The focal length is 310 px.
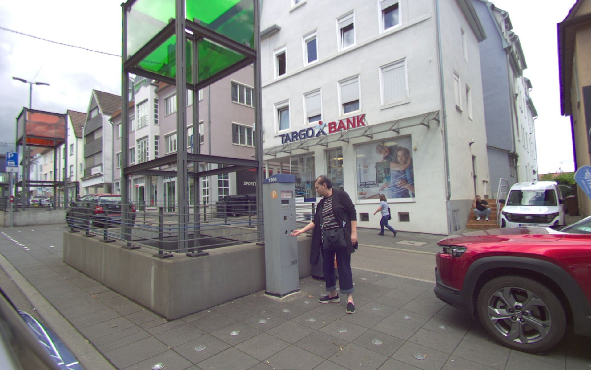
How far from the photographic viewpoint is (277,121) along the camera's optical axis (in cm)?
1655

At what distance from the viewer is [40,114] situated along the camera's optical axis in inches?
616

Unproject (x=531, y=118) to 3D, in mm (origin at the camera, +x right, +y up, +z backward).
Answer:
(25885, 6842, -32996)

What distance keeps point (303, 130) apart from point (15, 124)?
15.7m

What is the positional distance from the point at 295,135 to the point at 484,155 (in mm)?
10522

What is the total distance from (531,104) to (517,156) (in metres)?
17.8

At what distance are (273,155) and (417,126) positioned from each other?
7.56 metres

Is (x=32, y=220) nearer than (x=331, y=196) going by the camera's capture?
No

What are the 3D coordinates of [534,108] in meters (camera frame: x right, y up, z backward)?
(25.92, 7.82, -32.66)

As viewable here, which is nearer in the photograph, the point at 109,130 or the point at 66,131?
the point at 66,131

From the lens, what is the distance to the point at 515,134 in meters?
19.1

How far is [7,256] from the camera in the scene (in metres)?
6.99

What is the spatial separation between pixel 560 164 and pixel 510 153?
112 ft

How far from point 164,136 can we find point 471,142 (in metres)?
21.5

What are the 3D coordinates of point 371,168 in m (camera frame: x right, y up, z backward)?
(3.37, 0.63, -12.88)

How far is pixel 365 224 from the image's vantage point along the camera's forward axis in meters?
12.8

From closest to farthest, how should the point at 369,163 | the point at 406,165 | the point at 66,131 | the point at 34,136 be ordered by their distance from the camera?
the point at 406,165, the point at 369,163, the point at 34,136, the point at 66,131

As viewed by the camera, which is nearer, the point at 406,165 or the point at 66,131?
the point at 406,165

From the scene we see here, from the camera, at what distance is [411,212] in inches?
456

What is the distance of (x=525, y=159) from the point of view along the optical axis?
957 inches

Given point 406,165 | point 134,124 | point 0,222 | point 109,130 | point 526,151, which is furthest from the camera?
point 109,130

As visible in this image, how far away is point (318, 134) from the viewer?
44.9 ft

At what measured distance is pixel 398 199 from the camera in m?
12.1
